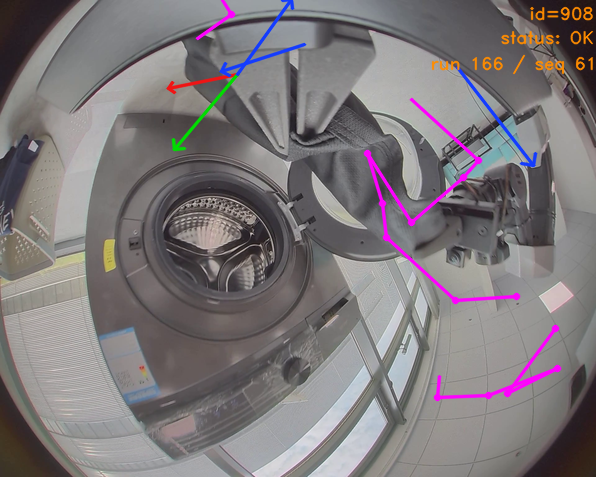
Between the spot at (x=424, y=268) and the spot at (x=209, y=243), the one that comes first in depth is the spot at (x=209, y=243).
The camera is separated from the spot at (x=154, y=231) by 23cm.
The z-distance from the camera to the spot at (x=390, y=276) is 239cm.
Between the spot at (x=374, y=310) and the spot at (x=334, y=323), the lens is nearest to the spot at (x=334, y=323).
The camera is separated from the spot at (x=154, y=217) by 24cm.
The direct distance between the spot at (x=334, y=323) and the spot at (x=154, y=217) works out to 46cm.
